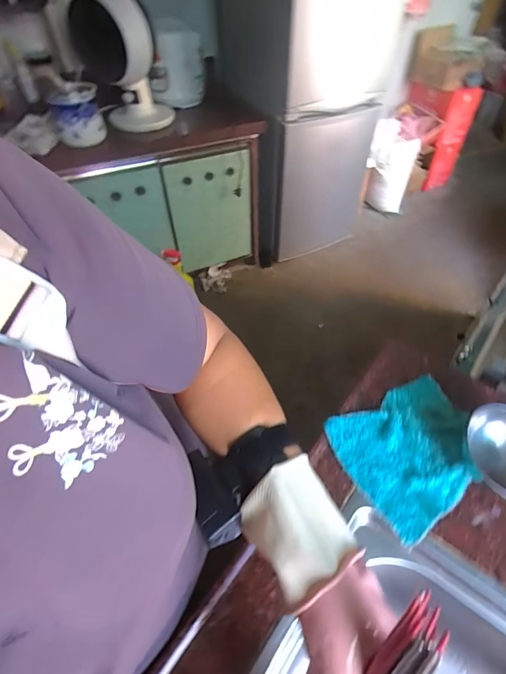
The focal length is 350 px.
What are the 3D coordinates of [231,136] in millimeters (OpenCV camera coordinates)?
(-77, -769, 1374)

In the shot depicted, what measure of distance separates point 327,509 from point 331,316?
141.9 cm

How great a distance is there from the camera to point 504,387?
0.577 m

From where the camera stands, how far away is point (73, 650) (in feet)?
0.580

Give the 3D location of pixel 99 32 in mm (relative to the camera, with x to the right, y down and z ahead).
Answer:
(-522, -1048, 1251)

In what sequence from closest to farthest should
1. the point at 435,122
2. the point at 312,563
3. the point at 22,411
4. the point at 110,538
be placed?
the point at 22,411 → the point at 110,538 → the point at 312,563 → the point at 435,122

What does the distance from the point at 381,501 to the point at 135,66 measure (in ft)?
5.171

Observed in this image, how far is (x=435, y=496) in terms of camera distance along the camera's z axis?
1.389 feet

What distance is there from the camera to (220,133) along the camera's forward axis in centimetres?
136.6

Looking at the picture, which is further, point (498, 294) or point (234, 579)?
point (498, 294)

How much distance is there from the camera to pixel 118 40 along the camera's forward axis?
1.246m

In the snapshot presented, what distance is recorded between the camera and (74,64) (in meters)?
1.460

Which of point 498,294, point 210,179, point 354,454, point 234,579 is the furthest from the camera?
point 210,179

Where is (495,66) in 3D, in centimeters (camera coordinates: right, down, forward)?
(127.6, -141.8, 181.6)

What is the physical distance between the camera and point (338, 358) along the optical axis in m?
1.616

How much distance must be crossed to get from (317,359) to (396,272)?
74.8cm

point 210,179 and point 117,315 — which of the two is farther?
point 210,179

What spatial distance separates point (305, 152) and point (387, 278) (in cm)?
76.8

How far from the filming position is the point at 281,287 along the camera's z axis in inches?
71.33

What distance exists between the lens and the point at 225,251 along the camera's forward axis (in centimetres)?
177.0

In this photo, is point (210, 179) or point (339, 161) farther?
point (339, 161)

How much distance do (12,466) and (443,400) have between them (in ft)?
1.735

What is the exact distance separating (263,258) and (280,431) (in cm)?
168.2
